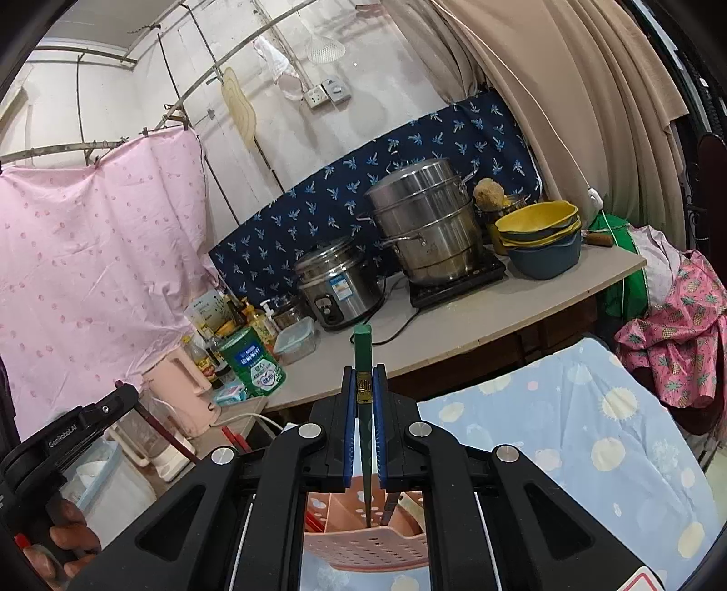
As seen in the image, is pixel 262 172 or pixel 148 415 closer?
pixel 148 415

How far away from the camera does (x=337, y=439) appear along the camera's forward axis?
7.6 cm

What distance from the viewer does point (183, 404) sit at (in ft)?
2.049

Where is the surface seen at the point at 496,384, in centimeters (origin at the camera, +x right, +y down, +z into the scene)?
(22.8, 13.7, 43.9)

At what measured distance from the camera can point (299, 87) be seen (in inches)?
29.66

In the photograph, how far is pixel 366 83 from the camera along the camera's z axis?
918mm

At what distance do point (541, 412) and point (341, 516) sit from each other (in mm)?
312

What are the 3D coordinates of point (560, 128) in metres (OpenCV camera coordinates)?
(0.673, -0.608, 0.648)

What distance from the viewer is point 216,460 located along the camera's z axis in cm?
5.8

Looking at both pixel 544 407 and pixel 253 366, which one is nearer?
pixel 544 407

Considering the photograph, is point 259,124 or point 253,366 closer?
point 253,366

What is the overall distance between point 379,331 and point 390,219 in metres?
0.309

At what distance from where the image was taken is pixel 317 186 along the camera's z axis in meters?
1.015

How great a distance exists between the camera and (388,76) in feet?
2.936

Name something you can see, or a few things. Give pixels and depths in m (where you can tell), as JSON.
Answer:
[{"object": "green chopstick", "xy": [364, 359]}, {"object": "dark utensil", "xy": [390, 505]}, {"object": "blue spotted cloth", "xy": [591, 437], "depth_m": 0.251}]

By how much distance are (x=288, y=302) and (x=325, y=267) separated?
337 mm

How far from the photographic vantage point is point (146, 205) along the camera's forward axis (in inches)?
33.11

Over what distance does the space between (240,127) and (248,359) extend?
34.94 inches
